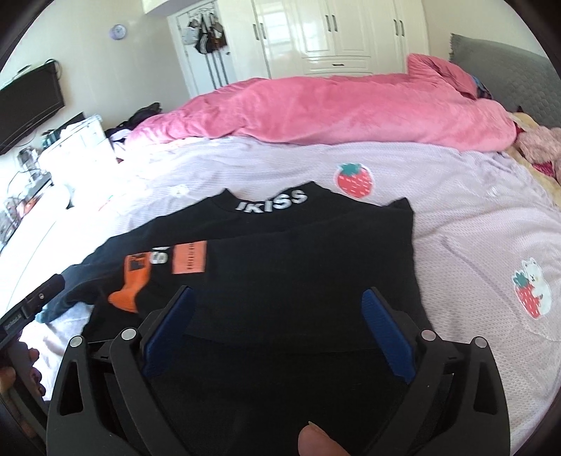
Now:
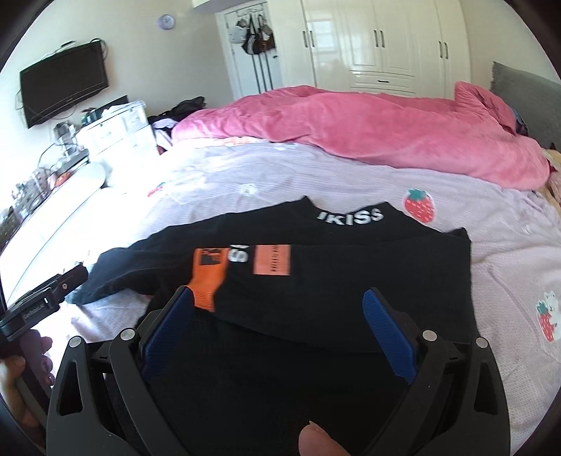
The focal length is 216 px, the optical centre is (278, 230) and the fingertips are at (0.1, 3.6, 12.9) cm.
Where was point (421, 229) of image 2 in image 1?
[350, 206]
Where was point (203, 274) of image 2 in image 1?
[132, 279]
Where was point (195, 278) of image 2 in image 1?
[126, 284]
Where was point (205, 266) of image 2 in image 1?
[133, 271]
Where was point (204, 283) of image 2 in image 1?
[132, 288]
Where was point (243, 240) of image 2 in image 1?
[168, 241]
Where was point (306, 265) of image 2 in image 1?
[222, 259]
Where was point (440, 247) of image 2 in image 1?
[373, 223]
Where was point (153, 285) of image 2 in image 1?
[96, 295]
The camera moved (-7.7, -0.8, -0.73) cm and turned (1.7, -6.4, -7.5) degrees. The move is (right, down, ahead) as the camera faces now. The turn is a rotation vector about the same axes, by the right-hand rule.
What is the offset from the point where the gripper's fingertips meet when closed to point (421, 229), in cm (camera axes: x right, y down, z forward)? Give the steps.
Same point in image 1: (350, 206)
Lens distortion: too large to triangulate
Estimated depth ≈ 25.6 cm
Right of the camera ≈ 20.2 cm
Down from the camera ≈ -0.1 cm
Offset = (right, down, depth) - fingertips = (20.2, -0.1, 25.6) - (0.1, 3.6, 12.9) = (20.1, -3.7, 12.7) cm
Is that point where the fingertips would close? no
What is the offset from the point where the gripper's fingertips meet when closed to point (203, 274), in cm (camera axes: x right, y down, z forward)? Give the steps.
Same point in image 1: (132, 279)
Lens distortion: too large to triangulate
Estimated depth ≈ 25.5 cm
Right of the camera ≈ -9.4 cm
Down from the camera ≈ 5.4 cm
Offset = (right, down, depth) - fingertips = (-9.4, 5.4, 25.5) - (0.1, 3.6, 12.9) = (-9.5, 1.8, 12.6) cm
Is that point where the fingertips would close? no
